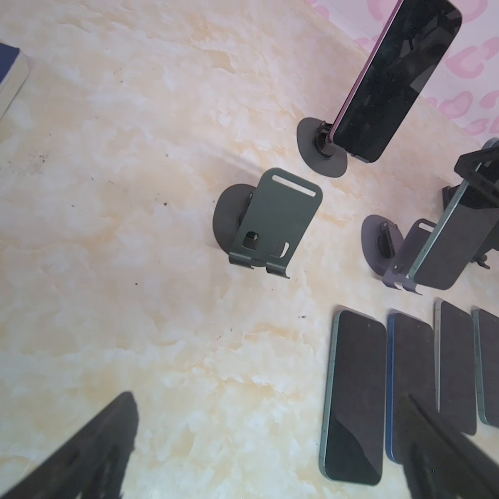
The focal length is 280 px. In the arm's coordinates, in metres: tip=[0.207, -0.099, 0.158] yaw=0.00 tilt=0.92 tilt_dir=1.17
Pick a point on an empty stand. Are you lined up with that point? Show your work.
Empty stand: pixel (275, 225)
Where the gripper would land, going straight down: (174, 382)
Offset right in the image ≈ 0.059 m
Offset up in the image ≈ 0.116 m
Image right, in the arm's axes = (cos(yaw), sin(yaw)) = (cos(0.00), sin(0.00)) = (1.000, 0.000)
Image up, in the arm's axes = (-sin(yaw), cos(yaw)) = (0.000, 1.000)
Move = offset right × image right + offset up × image up = 0.059 × (1.000, 0.000) + 0.116 × (0.000, 1.000) = (0.059, 0.116) m
Target = tip + move = (0.207, -0.099) + (0.059, 0.116) = (0.266, 0.017) m
Distance to move = √(0.059² + 0.116²) = 0.130 m
Lined up (within 0.02 m)? 0.130 ≥ 0.02, so no
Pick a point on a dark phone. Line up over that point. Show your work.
Dark phone: pixel (451, 241)
Where the gripper would land, going straight down: (174, 382)
Offset right in the image ≈ 0.251 m
Offset up in the image ≈ 0.123 m
Image right, in the arm's axes = (cos(yaw), sin(yaw)) = (cos(0.00), sin(0.00)) = (1.000, 0.000)
Image up, in the arm's axes = (-sin(yaw), cos(yaw)) = (0.000, 1.000)
Move = offset right × image right + offset up × image up = 0.251 × (1.000, 0.000) + 0.123 × (0.000, 1.000) = (0.251, 0.123) m
Target = tip + move = (0.207, -0.099) + (0.251, 0.123) = (0.458, 0.024) m
Distance to move = √(0.251² + 0.123²) = 0.280 m
Lined up before the move (within 0.02 m)? 0.280 ≥ 0.02, so no
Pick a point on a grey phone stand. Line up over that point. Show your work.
Grey phone stand: pixel (402, 259)
Where the gripper would land, going straight down: (174, 382)
Offset right in the image ≈ 0.236 m
Offset up in the image ≈ 0.118 m
Image right, in the arm's axes = (cos(yaw), sin(yaw)) = (cos(0.00), sin(0.00)) = (1.000, 0.000)
Image up, in the arm's axes = (-sin(yaw), cos(yaw)) = (0.000, 1.000)
Move = offset right × image right + offset up × image up = 0.236 × (1.000, 0.000) + 0.118 × (0.000, 1.000) = (0.236, 0.118) m
Target = tip + move = (0.207, -0.099) + (0.236, 0.118) = (0.443, 0.019) m
Distance to move = √(0.236² + 0.118²) = 0.264 m
Lined up before the move (within 0.02 m)? 0.264 ≥ 0.02, so no
